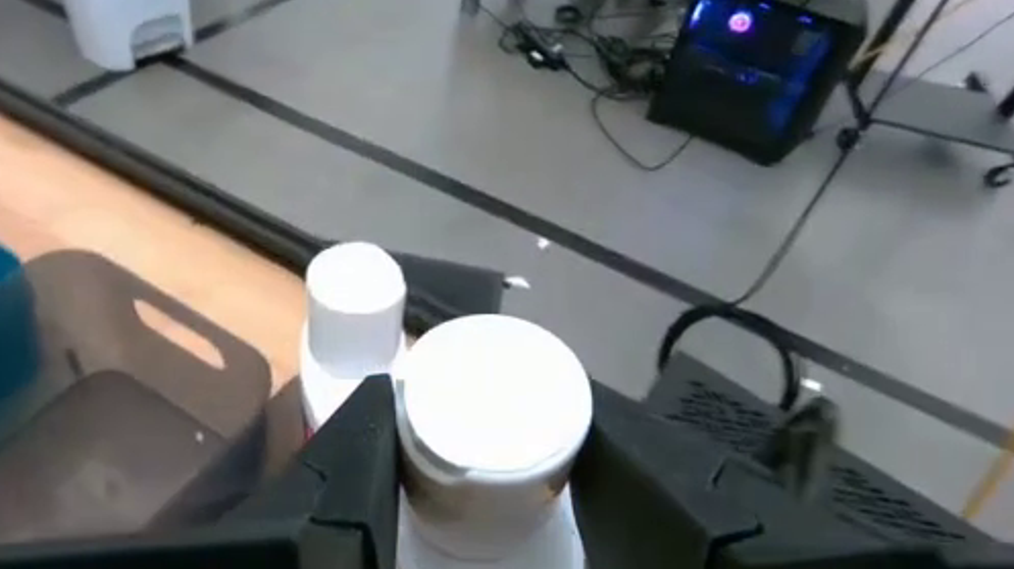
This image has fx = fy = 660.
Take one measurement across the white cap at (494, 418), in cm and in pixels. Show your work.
Physical size ≈ 3.7 cm
Opposite edges: (494, 315), (494, 557)
Size in the image = 557 - 315 = 242 px
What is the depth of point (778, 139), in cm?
211.8
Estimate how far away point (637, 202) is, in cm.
192.5
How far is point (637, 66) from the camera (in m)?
2.40
